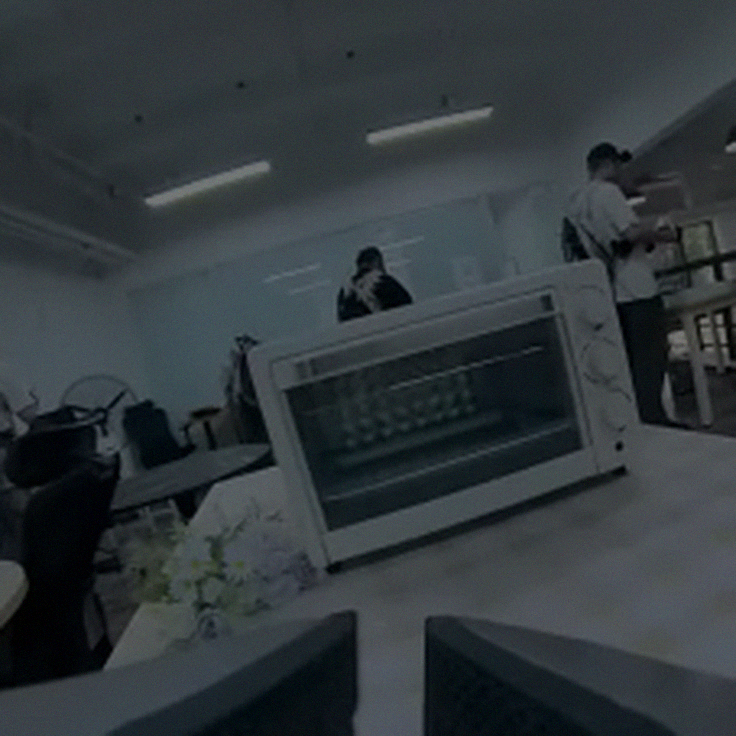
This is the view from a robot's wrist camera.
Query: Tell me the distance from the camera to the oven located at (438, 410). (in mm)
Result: The depth is 586 mm.
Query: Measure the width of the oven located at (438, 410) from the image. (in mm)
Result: I'd put it at 264 mm.
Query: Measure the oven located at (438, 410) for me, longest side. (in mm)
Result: close to 438 mm
